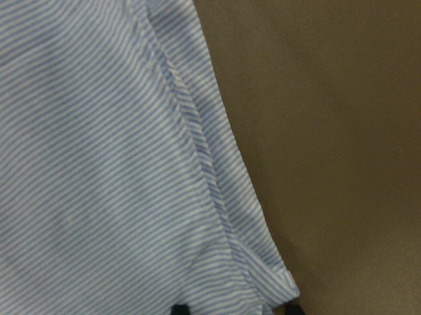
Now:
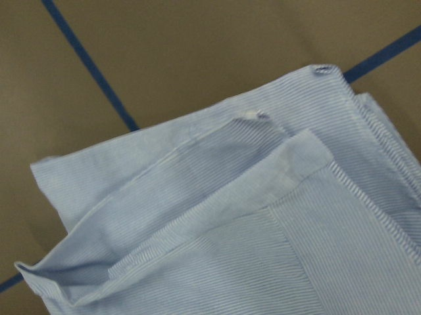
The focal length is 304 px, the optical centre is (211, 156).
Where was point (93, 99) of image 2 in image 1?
out of view
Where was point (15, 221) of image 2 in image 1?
out of view
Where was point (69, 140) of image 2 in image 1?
out of view
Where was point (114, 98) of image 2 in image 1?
out of view
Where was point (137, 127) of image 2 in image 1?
out of view
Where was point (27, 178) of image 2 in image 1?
out of view
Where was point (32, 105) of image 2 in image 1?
out of view
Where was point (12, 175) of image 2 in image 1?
out of view
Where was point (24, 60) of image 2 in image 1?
out of view
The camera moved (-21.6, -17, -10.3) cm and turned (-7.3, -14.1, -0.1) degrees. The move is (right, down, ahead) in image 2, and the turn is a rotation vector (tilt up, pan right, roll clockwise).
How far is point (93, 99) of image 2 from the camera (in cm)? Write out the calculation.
Match in image 1: out of view, so can't triangulate
Depth by eye ≈ 29.1 cm
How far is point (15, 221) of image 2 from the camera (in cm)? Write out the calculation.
Match in image 1: out of view, so can't triangulate
Depth by eye ≈ 34.6 cm
